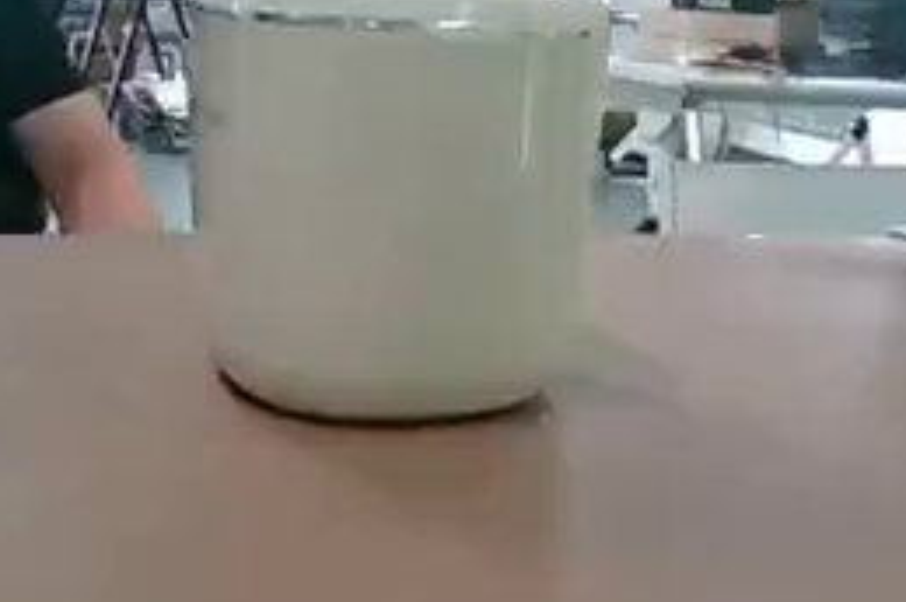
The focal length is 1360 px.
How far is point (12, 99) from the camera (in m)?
1.17
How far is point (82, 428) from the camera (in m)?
0.42
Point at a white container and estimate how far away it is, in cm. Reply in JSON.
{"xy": [393, 117], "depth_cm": 39.7}
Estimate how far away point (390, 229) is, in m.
0.41
